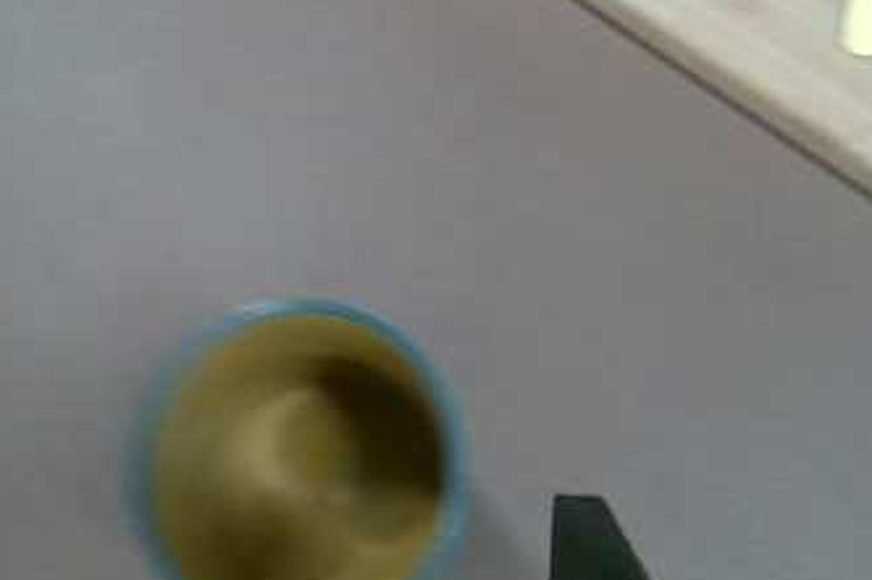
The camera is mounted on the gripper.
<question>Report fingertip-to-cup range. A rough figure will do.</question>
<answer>Approximately 178 millimetres.</answer>
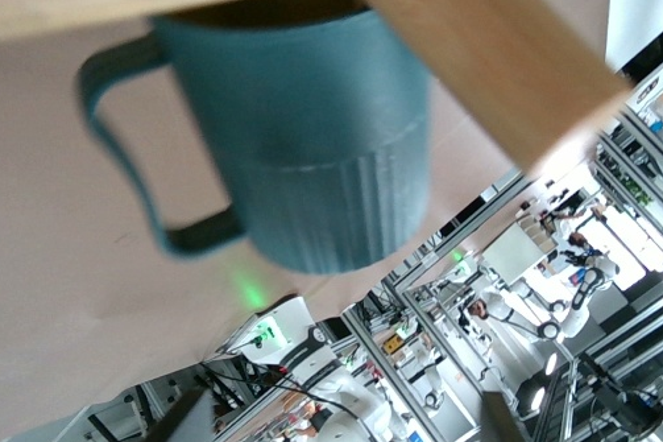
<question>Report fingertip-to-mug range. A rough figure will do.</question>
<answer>Approximately 104 millimetres.</answer>
